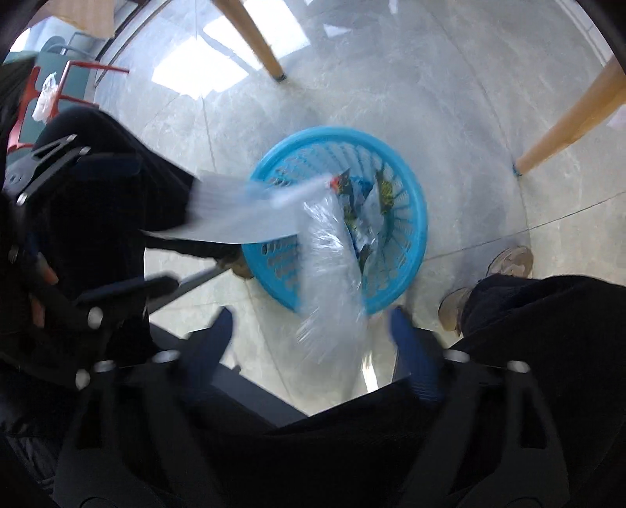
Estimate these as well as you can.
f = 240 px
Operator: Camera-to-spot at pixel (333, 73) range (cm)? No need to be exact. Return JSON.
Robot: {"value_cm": 51}
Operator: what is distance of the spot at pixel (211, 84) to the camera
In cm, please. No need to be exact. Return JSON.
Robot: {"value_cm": 62}
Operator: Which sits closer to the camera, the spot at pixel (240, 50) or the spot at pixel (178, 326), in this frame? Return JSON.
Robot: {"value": "spot at pixel (240, 50)"}
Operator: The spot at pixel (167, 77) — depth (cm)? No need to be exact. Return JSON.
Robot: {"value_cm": 68}
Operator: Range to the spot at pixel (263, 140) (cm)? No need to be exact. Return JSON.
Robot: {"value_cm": 60}
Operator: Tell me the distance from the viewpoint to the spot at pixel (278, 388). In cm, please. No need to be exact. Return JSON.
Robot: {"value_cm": 72}
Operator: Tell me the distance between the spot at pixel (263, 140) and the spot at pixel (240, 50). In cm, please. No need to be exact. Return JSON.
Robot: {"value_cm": 39}
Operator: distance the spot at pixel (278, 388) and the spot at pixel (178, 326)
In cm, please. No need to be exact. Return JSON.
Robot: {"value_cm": 47}
